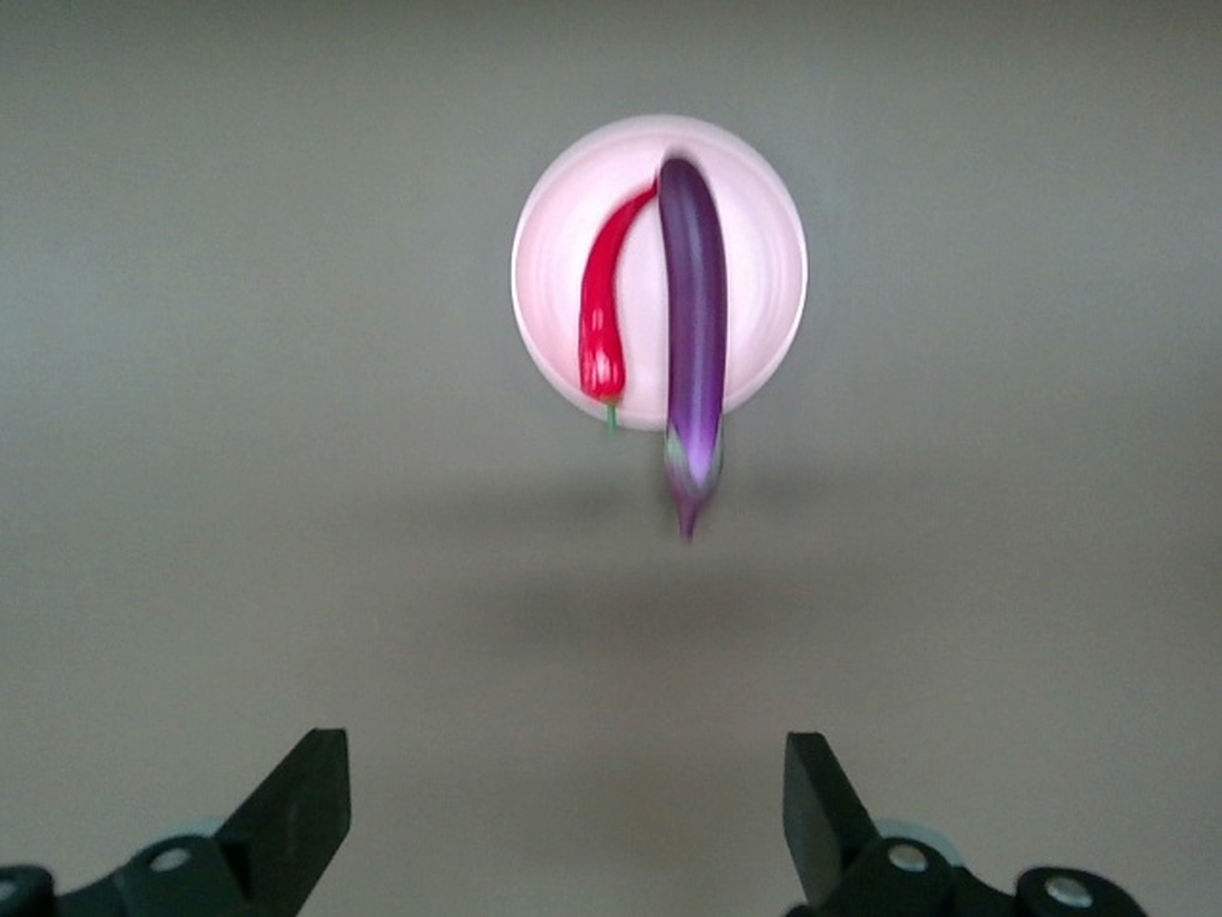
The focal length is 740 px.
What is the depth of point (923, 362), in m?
0.515
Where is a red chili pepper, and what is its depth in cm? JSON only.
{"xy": [600, 352], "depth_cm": 49.3}
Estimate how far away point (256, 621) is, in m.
0.567
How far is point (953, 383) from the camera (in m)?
0.516
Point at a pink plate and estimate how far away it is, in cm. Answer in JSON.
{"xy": [613, 161], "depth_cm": 49.6}
